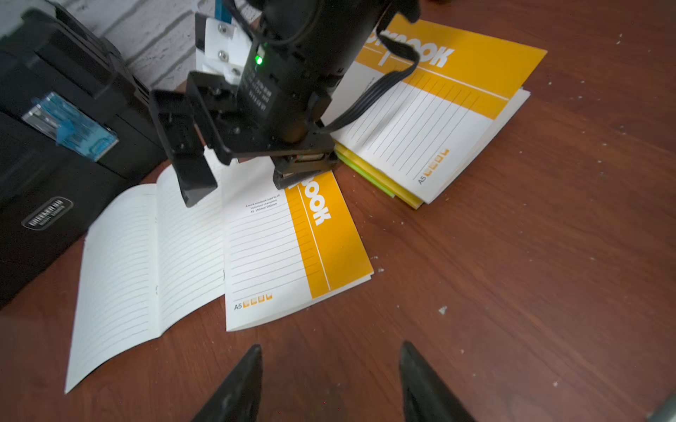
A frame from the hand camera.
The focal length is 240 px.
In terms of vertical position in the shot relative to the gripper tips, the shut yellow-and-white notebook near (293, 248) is further up.
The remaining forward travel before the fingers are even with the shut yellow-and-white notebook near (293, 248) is 14.8 centimeters.
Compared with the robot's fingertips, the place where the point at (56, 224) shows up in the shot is higher.
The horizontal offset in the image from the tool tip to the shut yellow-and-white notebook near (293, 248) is 4.2 centimeters left.
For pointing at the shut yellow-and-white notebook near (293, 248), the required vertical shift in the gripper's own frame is down.
